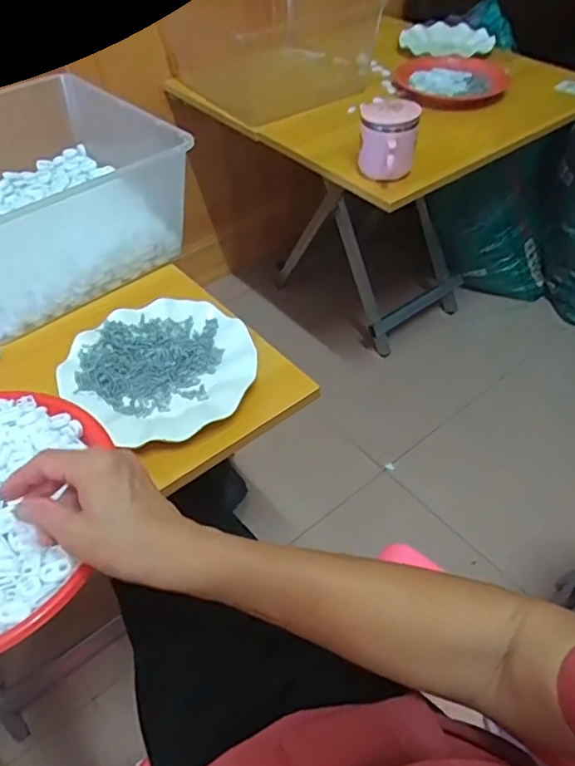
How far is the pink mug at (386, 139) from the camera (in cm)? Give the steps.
Endpoints: (389, 97), (389, 181)
Real size ~ 11.6 cm
Apparent size = 181 - 97 = 84 px
Focal length ~ 580 px
Depth = focal length * real size / apparent size = 580 * 11.6 / 84 = 80.1 cm
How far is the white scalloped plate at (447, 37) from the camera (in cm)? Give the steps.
Endpoints: (398, 38), (495, 41)
Real size ~ 20.4 cm
Apparent size = sqrt((495 - 398)**2 + (41 - 38)**2) = 97 px
Depth = focal length * real size / apparent size = 580 * 20.4 / 97 = 122.0 cm
